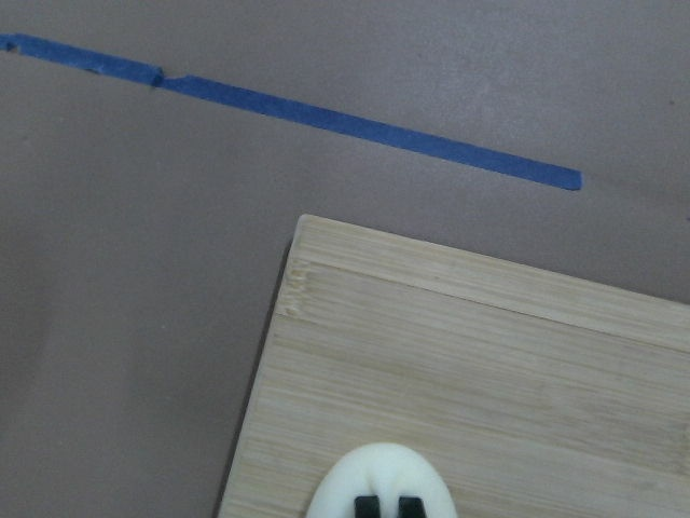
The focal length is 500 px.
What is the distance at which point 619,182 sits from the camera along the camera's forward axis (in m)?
0.226

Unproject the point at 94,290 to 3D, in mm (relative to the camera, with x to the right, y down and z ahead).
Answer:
(-102, 14, 202)

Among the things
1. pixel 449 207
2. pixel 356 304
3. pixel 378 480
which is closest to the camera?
pixel 378 480

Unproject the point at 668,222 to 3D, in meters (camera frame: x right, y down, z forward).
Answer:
(0.145, -0.015, 0.223)

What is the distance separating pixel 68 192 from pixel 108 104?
1.69 inches

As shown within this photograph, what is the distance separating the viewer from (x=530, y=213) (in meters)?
0.220

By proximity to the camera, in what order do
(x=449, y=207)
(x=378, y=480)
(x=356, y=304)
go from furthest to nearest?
(x=449, y=207), (x=356, y=304), (x=378, y=480)

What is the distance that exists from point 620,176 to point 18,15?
28.3 cm

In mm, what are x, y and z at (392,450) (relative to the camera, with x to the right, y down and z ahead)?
(16, 68, 176)

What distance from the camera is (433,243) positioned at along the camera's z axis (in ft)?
0.704

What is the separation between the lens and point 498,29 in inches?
9.39

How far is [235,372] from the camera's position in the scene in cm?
19.8

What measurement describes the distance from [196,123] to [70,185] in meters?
0.059

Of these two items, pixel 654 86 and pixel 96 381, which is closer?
pixel 96 381

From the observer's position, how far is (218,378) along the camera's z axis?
19.7 centimetres

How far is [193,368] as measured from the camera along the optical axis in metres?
0.198

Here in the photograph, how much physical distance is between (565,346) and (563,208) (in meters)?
0.064

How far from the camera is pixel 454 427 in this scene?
0.185 metres

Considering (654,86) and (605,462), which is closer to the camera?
(605,462)

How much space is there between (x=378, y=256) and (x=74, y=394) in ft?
0.426

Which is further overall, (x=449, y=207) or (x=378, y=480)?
(x=449, y=207)

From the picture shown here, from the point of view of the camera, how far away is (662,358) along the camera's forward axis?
195 millimetres

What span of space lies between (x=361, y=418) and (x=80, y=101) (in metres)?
0.179
